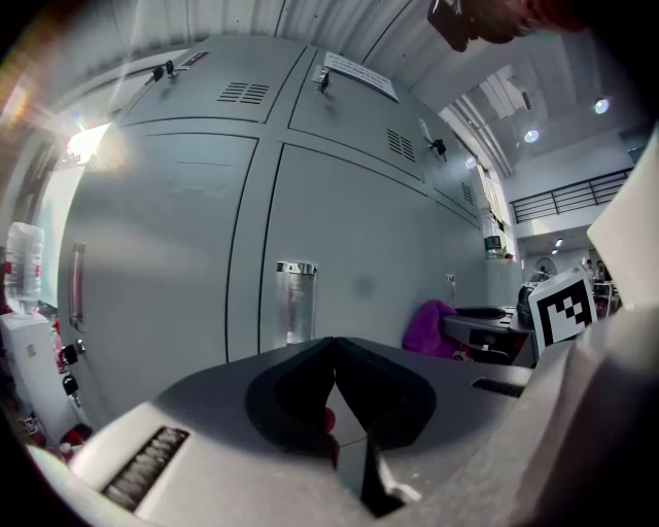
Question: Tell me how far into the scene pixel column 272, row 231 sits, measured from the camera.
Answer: About 14.9 cm

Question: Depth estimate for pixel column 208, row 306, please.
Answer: About 12.0 cm

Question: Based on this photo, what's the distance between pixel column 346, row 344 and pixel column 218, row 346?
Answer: About 12.3 cm

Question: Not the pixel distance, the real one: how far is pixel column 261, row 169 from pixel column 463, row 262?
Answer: About 41.8 cm

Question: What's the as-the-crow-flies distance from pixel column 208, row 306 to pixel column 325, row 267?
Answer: About 12.3 cm

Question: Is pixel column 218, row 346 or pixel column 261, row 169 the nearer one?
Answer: Pixel column 218, row 346

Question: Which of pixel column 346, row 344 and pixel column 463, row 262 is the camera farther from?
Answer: Pixel column 463, row 262

